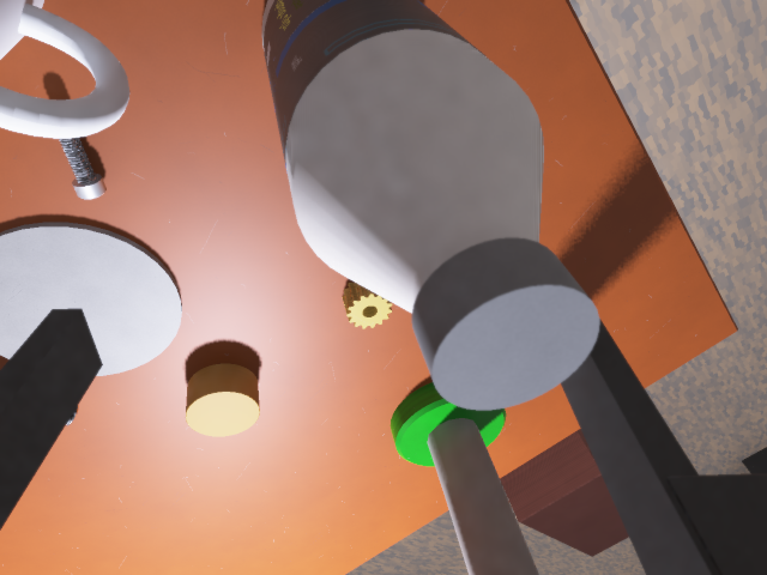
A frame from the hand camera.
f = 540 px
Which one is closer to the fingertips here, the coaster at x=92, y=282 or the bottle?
bottle
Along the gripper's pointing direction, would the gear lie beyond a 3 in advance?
yep
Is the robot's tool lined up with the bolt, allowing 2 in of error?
nope
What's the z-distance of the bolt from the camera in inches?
9
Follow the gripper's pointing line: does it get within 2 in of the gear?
nope
